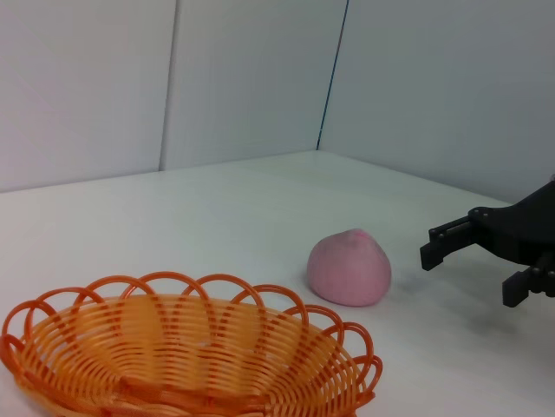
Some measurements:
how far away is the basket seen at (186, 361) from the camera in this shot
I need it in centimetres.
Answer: around 28.3 cm
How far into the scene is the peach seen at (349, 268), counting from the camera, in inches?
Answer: around 14.9 in
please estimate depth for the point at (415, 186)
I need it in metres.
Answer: around 0.792 m
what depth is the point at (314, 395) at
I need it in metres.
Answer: around 0.266 m
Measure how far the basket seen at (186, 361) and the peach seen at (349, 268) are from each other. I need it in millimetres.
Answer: around 145 mm
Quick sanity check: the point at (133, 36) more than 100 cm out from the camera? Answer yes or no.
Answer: no
